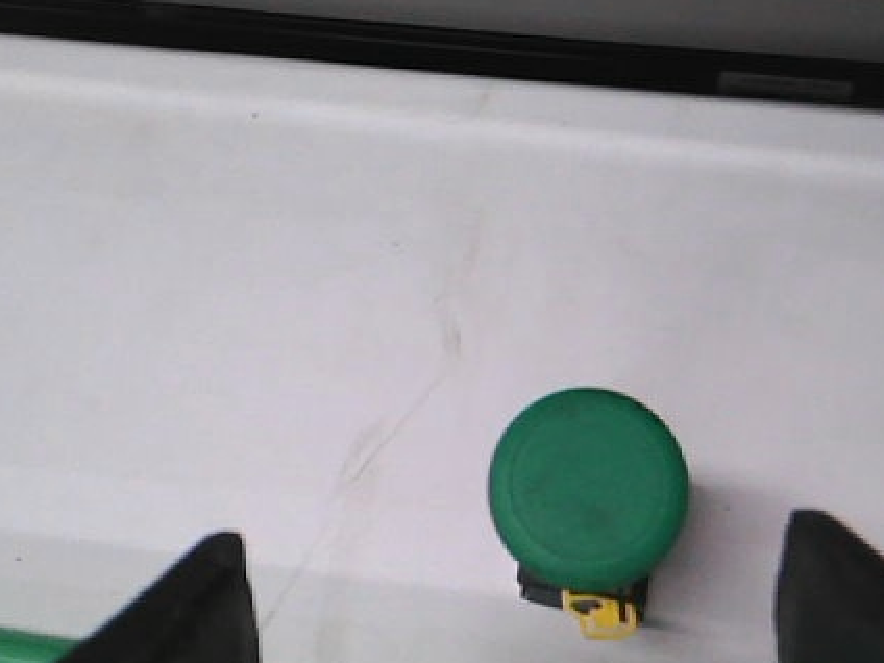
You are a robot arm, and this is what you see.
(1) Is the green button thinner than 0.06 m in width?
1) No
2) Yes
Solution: 2
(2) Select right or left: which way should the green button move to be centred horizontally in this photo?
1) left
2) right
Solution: 1
